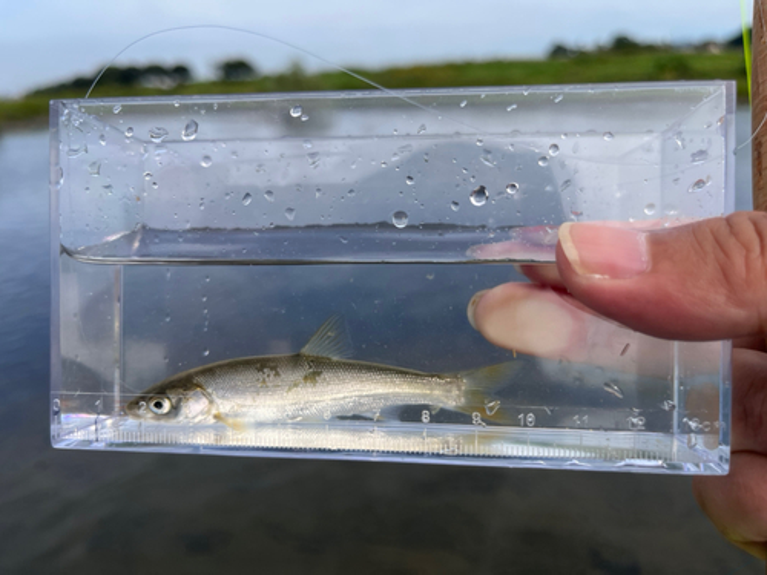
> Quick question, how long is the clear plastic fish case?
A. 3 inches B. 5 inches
B
